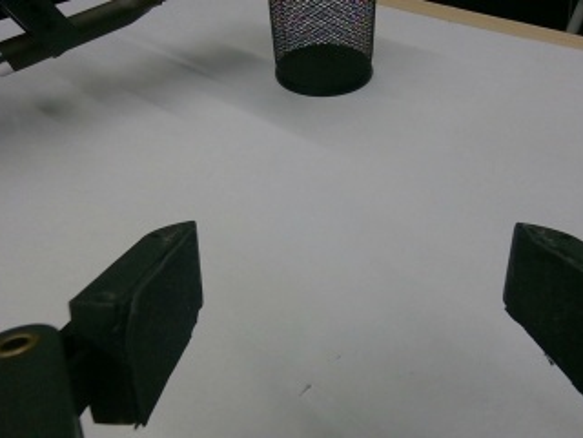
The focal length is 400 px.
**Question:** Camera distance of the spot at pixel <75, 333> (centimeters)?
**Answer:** 6.5 centimeters

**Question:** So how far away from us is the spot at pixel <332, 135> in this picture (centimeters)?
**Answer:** 27.5 centimeters

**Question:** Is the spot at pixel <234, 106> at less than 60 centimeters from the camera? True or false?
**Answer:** true

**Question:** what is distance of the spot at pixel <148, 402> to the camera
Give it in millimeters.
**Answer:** 71 millimeters

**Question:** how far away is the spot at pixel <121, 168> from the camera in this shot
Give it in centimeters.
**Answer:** 26.7 centimeters

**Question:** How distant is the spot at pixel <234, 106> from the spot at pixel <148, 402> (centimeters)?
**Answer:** 26.8 centimeters

